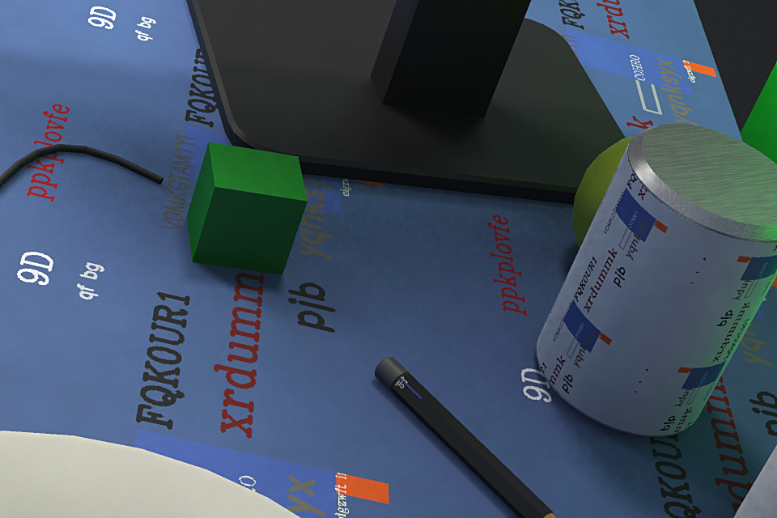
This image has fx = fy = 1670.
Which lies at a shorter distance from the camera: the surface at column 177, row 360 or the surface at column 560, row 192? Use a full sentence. In this photo, of the surface at column 177, row 360 and the surface at column 560, row 192, the one closer to the camera is the surface at column 177, row 360.
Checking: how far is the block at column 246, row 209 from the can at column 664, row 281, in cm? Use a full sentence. The segment joining the block at column 246, row 209 and the can at column 664, row 281 has a length of 16.8 centimeters.
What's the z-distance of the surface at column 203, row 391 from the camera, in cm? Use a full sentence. The camera sees the surface at column 203, row 391 at a depth of 62.1 centimeters.
